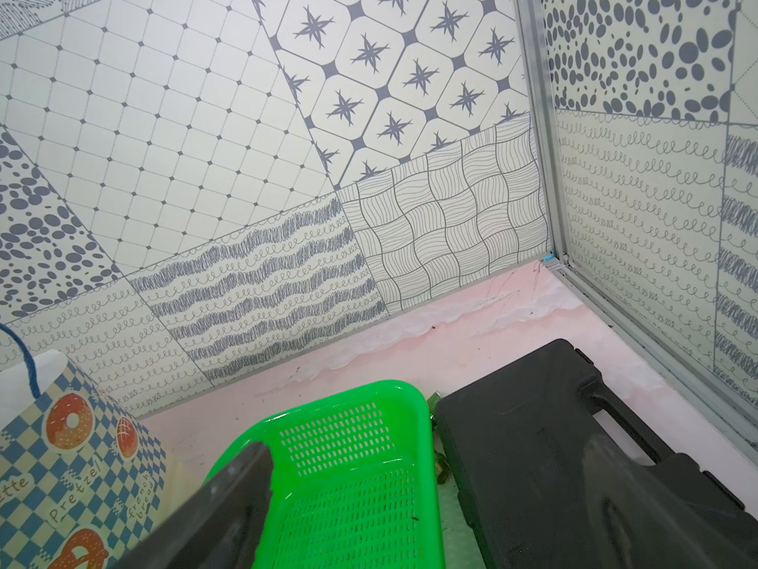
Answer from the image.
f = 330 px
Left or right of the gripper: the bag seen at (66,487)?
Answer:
The bag seen at (66,487) lies to the gripper's left.
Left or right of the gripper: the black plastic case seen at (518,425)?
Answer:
The black plastic case seen at (518,425) lies to the gripper's right.
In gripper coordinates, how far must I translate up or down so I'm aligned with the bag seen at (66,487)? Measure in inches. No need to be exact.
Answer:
The up/down move of the end effector in its own frame that lines it up with the bag seen at (66,487) is 7 in down.
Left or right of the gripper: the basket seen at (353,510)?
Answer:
The basket seen at (353,510) lies to the gripper's left.
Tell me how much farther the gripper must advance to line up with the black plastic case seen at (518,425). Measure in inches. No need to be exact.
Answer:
Ignoring sideways offset, the black plastic case seen at (518,425) is ahead of the fingertips along the tool axis by 7 in.
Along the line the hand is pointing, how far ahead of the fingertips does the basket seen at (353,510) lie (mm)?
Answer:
To be level with the basket seen at (353,510), the gripper must still advance 165 mm.
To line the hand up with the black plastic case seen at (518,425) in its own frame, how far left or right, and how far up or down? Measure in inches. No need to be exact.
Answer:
To line the gripper up with the black plastic case seen at (518,425) in its own frame, it should move 4 in right and 8 in down.
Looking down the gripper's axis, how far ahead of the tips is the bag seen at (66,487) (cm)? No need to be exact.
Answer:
In the gripper's forward direction, the gap from the tips to the bag seen at (66,487) measures 11 cm.
